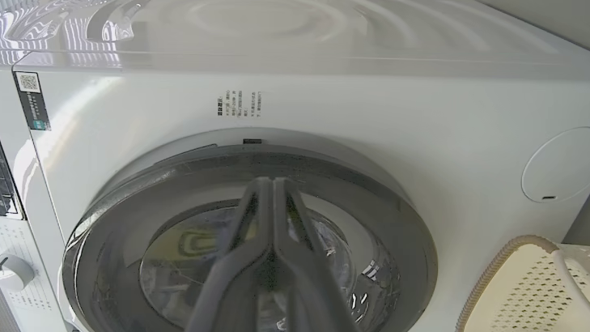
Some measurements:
Find the depth of point (472, 304). In millimetres, please. No need to be exact. Use a full sentence. Answer: The range from the camera to point (472, 304) is 550 millimeters.
I'd like the distance from the camera to point (16, 274). In millimetres, please. No need to be exact. Use a full sentence. Answer: The z-distance from the camera to point (16, 274) is 489 millimeters.
Along the viewing direction, how far away is point (560, 80), in millimetres? No need to be exact. Use a full sentence. Answer: Point (560, 80) lies at roughly 401 millimeters from the camera.
At what distance from the camera does point (574, 281) appear, in millimetres? No need to be exact. Use a full sentence. Answer: The distance between the lens and point (574, 281) is 401 millimeters.
how far away is point (133, 312) from the camera in this shot
In millimetres, please. No need to be exact. Use a full sentence. Answer: The estimated depth of point (133, 312) from the camera is 515 millimeters.
From the camera, how far is point (481, 40), in millimetres? No need to be exact. Use a full sentence. Answer: The z-distance from the camera to point (481, 40) is 491 millimeters.
Length of the straight line joining point (574, 281) and point (16, 274), in millimetres? No need to be exact. Use a full sentence. Answer: A straight line from point (574, 281) to point (16, 274) would be 626 millimeters long.
Find the depth of point (116, 301). In millimetres, please. No need to be exact. Use a full sentence. Answer: From the viewpoint of this photo, point (116, 301) is 483 millimeters away.
